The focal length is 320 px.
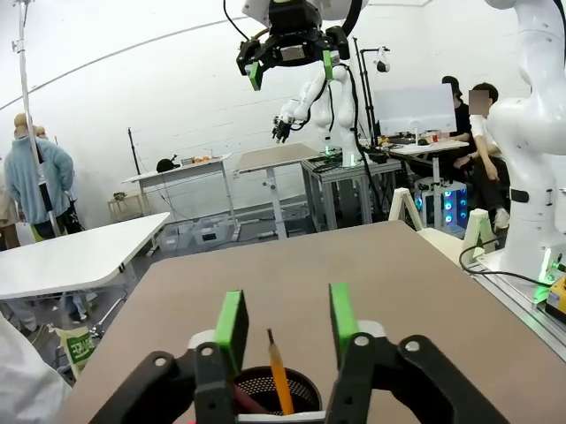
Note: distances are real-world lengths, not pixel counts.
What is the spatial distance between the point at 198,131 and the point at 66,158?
207.1cm

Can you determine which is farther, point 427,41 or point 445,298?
point 427,41

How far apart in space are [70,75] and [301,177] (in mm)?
3650

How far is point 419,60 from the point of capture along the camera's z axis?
379.6 centimetres

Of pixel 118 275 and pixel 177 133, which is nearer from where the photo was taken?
pixel 118 275

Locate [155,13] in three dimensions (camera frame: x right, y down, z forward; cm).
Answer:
(-172.1, -273.7, 343.0)

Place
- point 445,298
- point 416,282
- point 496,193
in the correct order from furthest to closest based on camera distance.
point 496,193 > point 416,282 > point 445,298

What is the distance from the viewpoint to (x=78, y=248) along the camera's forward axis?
0.962m

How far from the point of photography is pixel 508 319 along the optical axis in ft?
1.090

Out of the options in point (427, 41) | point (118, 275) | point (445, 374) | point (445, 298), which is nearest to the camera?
point (445, 374)

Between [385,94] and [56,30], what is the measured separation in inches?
181.30

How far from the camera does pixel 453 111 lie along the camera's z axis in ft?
6.550

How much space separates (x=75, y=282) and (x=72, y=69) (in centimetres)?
438.4

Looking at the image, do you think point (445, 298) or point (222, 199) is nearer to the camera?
point (445, 298)

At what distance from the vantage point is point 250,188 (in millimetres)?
4205

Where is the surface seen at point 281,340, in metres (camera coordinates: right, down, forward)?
(-0.003, 0.159, 0.400)

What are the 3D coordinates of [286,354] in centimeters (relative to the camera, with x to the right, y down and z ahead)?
(0.2, 16.7, 37.2)

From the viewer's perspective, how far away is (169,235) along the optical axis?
3.971m

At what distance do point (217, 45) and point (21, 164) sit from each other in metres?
2.836

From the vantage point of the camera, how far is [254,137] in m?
4.052

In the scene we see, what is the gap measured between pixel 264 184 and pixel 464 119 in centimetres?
258.6

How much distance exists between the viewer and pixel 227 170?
407.9 centimetres

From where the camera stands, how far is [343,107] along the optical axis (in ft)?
7.024
